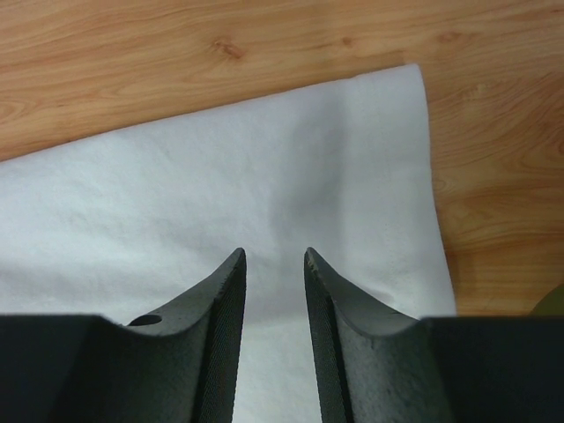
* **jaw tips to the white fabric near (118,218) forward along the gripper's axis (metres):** 0.041
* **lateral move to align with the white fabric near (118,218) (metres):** 0.090 to the left
